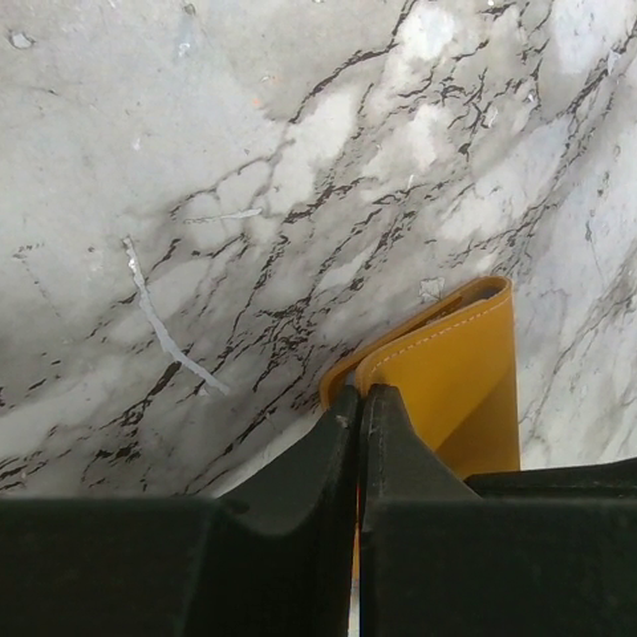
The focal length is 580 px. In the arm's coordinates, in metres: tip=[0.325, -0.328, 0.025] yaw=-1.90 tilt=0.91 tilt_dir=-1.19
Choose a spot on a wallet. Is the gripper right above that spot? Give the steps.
Wallet: pixel (443, 357)
Spot straight below the gripper: (332, 381)
Error right in the image ≈ 0.028 m
Error up in the image ≈ 0.003 m
Image right, in the arm's axes = (cos(yaw), sin(yaw)) = (cos(-1.90), sin(-1.90)) = (-0.323, -0.946)
Image up, in the arm's axes = (-sin(yaw), cos(yaw)) = (0.946, -0.323)
Move = error right × image right + error up × image up = 0.028 × (-0.323, -0.946) + 0.003 × (0.946, -0.323) = (-0.006, -0.027) m
Goal = tip + move = (0.325, -0.328) + (-0.006, -0.027) = (0.319, -0.355) m
Length of the move = √((-0.006)² + (-0.027)²) = 0.028 m
Lined up (within 0.02 m)? 0.028 ≥ 0.02, so no
